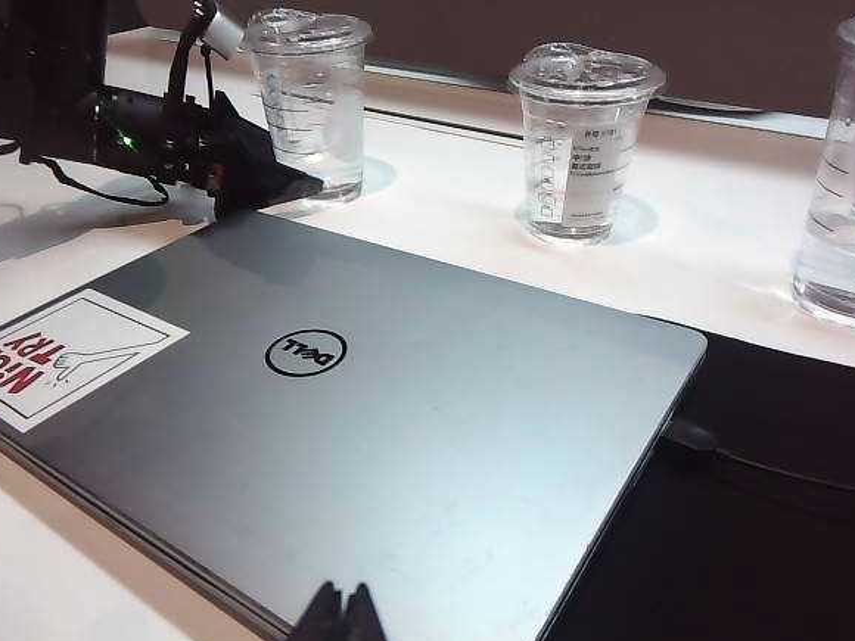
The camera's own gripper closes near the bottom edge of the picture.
how far till the fingertips are even with the laptop at (x=292, y=405)
1. 30.4 cm
2. 6.1 cm
3. 10.4 cm
4. 17.8 cm
Answer:
4. 17.8 cm
gripper has to go left to reach the laptop at (x=292, y=405)?
1. No
2. Yes
Answer:
2. Yes
